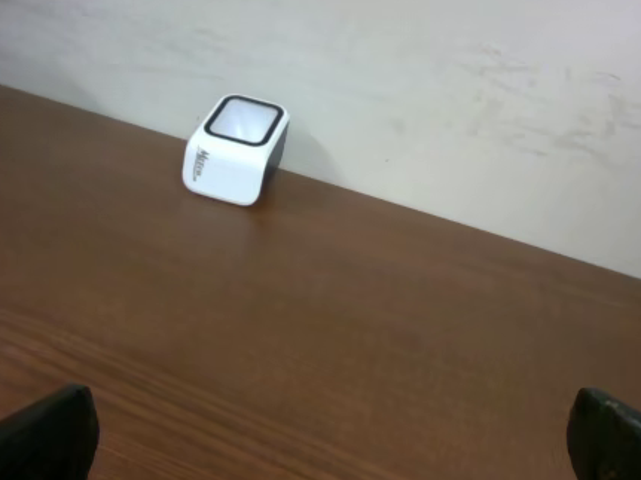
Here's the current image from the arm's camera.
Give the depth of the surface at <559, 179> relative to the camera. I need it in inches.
22.3
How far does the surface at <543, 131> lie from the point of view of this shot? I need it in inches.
21.6
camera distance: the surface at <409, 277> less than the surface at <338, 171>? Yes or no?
yes
